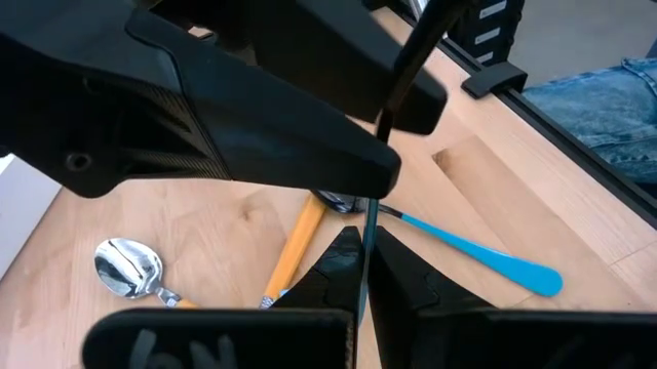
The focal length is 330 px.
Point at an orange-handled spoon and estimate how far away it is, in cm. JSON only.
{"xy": [293, 241], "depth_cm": 25.8}
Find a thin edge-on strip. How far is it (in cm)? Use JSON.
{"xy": [368, 240], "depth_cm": 9.5}
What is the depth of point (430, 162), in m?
0.284
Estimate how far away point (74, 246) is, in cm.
30.7
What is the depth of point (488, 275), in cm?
22.2
